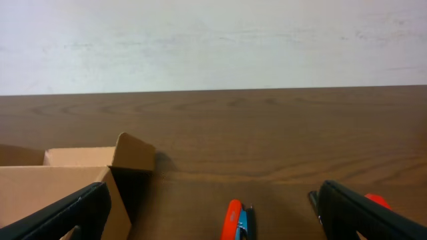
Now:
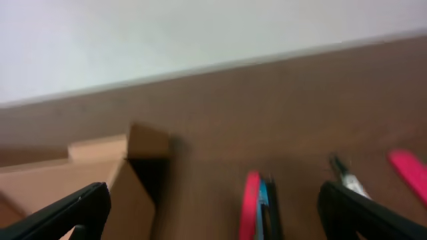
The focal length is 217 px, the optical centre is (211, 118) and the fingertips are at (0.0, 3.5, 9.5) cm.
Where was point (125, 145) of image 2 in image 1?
[112, 153]
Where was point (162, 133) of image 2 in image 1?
[150, 146]
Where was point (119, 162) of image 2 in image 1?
[103, 169]
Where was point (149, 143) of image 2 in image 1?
[135, 154]
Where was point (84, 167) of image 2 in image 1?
[62, 170]
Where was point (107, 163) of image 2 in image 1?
[89, 169]
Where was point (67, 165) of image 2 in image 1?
[44, 166]
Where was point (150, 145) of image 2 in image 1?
[135, 157]
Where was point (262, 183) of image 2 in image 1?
[242, 208]
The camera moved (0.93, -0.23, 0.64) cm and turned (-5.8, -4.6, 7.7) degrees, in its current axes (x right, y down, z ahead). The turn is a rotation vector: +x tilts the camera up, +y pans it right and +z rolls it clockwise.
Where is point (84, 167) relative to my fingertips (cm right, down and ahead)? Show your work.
In image 1: (62, 170)
Lens distortion: small
Corrected for the turn = (62, 170) rotated by (5.8, 4.6, -7.7) degrees = (95, 162)
Parallax in x = 95 - 84 = 11 px
Pixels from centre = 95 - 211 = -116 px
Depth = (focal length * move right - pixels from centre * move ahead) / parallax = (217 * 0.93 - (-116) * 0.64) / 11 = (201.81 - (-74.24)) / 11 = 276.05 / 11 = 25.1 cm
Right of the camera = (x - centre x) * depth / focal length = (84 - 211) * 25.1 / 217 = -14.7 cm
Down from the camera = (y - centre y) * depth / focal length = (167 - 118) * 25.1 / 217 = 5.7 cm
From the fingertips = (right, down, depth) - fingertips = (-14.7, 5.7, 25.1) - (0.0, 3.5, 9.5) = (-14.7, 2.2, 15.6) cm
Between the fingers? no
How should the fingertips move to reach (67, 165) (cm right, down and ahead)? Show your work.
In image 1: (44, 166)
Lens distortion: small
Corrected for the turn = (44, 166) rotated by (5.8, 4.6, -7.7) degrees = (79, 161)
Parallax in x = 79 - 67 = 12 px
Pixels from centre = 79 - 211 = -132 px
Depth = (focal length * move right - pixels from centre * move ahead) / parallax = (217 * 0.93 - (-132) * 0.64) / 12 = (201.81 - (-84.48)) / 12 = 286.29 / 12 = 23.9 cm
Right of the camera = (x - centre x) * depth / focal length = (67 - 211) * 23.9 / 217 = -15.9 cm
Down from the camera = (y - centre y) * depth / focal length = (165 - 118) * 23.9 / 217 = 5.2 cm
From the fingertips = (right, down, depth) - fingertips = (-15.9, 5.2, 23.9) - (0.0, 3.5, 9.5) = (-15.9, 1.7, 14.4) cm
Between the fingers? no
